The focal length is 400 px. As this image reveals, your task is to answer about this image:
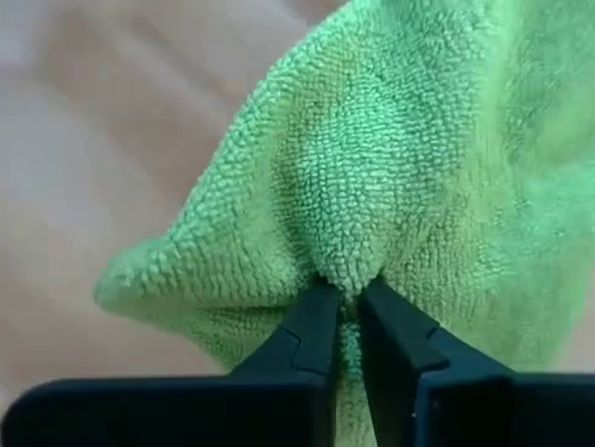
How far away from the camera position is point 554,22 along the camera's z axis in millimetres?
124

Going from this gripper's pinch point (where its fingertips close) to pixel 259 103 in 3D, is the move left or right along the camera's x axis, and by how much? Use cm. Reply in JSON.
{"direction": "left", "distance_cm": 2.4}

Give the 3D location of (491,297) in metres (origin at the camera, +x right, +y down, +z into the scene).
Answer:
(0.056, 0.021, 0.113)

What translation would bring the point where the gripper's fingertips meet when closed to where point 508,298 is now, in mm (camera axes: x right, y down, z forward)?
(47, 3, 7)

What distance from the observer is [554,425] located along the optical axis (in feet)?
0.113

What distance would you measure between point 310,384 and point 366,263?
6.2 cm

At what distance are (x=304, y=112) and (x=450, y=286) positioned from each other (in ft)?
0.199

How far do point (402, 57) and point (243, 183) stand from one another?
5.5cm

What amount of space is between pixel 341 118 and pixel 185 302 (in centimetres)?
6.2

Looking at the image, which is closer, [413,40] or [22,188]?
[413,40]

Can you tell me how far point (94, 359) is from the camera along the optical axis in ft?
0.632

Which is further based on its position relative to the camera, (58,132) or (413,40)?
(58,132)

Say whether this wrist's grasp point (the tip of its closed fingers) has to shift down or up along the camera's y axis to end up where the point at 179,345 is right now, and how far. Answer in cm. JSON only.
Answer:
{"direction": "down", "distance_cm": 3.8}

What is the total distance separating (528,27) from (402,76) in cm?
5.1

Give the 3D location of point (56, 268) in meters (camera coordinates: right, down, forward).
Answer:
(-0.111, 0.021, 0.189)

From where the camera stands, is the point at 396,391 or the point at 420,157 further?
the point at 420,157

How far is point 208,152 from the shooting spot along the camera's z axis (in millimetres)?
176

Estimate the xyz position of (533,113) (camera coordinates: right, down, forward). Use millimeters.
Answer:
(73, -34, 121)

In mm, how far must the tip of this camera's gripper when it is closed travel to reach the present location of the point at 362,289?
14

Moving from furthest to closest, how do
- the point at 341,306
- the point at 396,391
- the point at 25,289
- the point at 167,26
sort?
the point at 25,289 → the point at 167,26 → the point at 341,306 → the point at 396,391

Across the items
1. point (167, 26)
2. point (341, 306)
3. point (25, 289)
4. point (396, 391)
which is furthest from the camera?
point (25, 289)

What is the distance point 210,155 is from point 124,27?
6.5 centimetres

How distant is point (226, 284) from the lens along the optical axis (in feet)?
0.325

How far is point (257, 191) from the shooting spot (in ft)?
0.331

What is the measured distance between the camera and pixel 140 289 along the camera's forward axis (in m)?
0.099

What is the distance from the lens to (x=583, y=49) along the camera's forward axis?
12.6 centimetres

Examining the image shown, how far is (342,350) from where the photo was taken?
0.306 ft
